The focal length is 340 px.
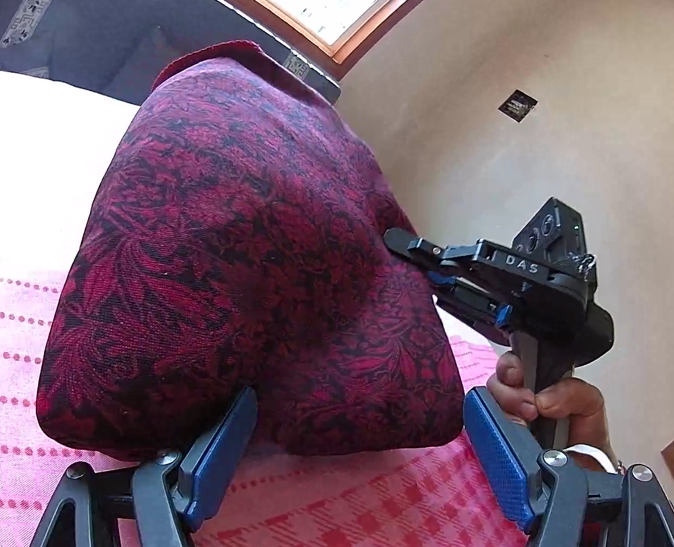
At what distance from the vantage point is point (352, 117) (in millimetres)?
1617

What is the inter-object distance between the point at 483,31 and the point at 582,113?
750 millimetres

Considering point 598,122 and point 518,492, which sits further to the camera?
point 598,122

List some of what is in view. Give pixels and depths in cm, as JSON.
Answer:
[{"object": "pink checked cloth", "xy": [358, 546], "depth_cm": 12.7}]

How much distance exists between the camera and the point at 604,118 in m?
1.20

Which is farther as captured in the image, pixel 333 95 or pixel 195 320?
pixel 333 95

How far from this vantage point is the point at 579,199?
1285 millimetres

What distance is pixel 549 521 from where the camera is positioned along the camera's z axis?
42 mm

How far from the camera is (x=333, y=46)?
1.40 metres

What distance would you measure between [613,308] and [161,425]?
1.68 metres

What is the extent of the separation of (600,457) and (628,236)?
1.56m

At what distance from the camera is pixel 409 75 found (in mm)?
1559

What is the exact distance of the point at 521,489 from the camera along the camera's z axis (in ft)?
0.18

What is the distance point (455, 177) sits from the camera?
1.68m

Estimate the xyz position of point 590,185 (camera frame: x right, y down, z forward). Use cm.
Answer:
(121.6, -46.2, 125.1)

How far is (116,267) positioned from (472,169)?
1822 mm

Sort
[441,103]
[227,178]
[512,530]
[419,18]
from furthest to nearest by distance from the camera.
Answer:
[441,103]
[419,18]
[512,530]
[227,178]

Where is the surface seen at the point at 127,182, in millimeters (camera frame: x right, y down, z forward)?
(-66, -29, 88)
